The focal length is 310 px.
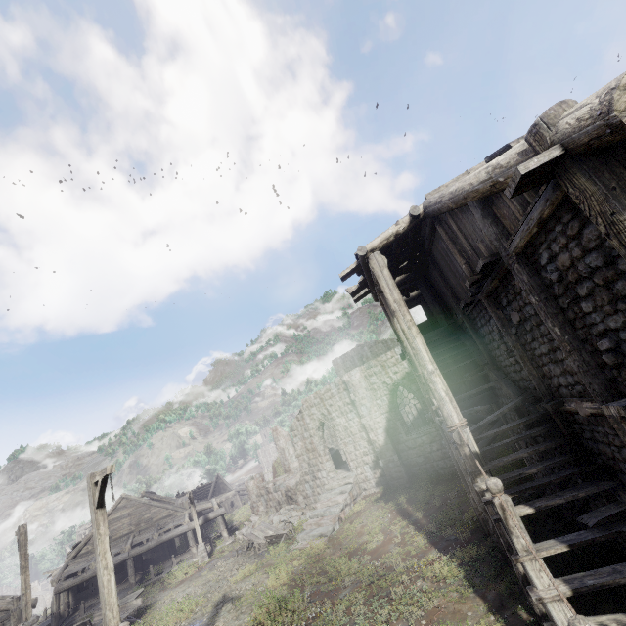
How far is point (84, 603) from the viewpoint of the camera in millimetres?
21281

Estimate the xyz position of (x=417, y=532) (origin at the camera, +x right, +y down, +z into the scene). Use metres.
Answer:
(4.39, 9.26, 13.20)

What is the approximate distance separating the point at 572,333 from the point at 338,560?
47.6 ft

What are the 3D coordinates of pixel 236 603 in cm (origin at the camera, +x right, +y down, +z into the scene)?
(-322, 1215, 1312)

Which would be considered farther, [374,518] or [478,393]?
[374,518]

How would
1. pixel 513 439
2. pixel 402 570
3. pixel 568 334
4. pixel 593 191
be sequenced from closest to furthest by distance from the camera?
pixel 593 191 → pixel 568 334 → pixel 513 439 → pixel 402 570

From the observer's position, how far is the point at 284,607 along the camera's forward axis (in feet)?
36.7

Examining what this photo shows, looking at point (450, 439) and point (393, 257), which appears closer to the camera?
point (450, 439)

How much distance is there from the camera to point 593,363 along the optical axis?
4.77m

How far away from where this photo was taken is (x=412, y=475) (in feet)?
60.4

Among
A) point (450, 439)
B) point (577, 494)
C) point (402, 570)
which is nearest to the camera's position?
point (577, 494)

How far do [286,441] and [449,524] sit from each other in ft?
68.9

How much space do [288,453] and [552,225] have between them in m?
31.1

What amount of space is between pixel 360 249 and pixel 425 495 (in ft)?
46.7

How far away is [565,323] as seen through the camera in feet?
16.5

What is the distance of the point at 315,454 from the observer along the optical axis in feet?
75.8

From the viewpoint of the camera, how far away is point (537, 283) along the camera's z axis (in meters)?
5.31

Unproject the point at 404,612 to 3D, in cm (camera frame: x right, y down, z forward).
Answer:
(237, 778, 812)

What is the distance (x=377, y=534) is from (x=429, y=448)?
17.7 feet

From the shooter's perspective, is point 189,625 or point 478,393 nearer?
point 478,393

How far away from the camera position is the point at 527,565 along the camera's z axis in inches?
210

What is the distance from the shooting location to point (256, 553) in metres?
19.4

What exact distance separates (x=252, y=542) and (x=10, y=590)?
2618 inches
